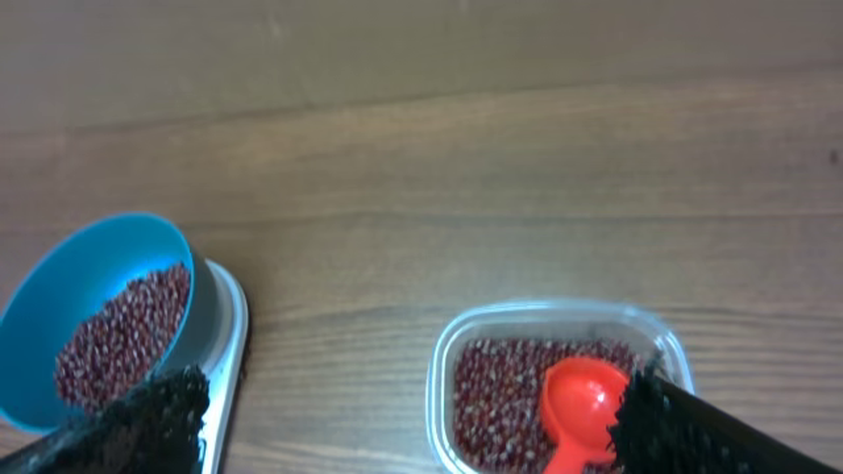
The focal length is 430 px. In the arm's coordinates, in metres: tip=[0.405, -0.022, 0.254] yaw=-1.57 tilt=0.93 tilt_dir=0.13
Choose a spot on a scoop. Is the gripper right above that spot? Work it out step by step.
Scoop: at (581, 406)
Where the gripper would land: (473, 440)
Error right in the picture ≈ 0.073 m
Error up in the picture ≈ 0.022 m
Picture right, in the arm's axes = (cos(yaw), sin(yaw)) = (cos(-1.57), sin(-1.57)) = (0.001, -1.000)
Picture up, in the arm's axes = (-sin(yaw), cos(yaw)) = (1.000, 0.001)
Move = error right × picture right + error up × picture up = 0.073 × (0.001, -1.000) + 0.022 × (1.000, 0.001) = (0.022, -0.073) m
New position = tip + move = (0.405, -0.022) + (0.022, -0.073) = (0.427, -0.095) m
Length of the move = √(0.022² + (-0.073)²) = 0.076 m
Lined up (within 0.02 m)? 0.076 ≥ 0.02, so no
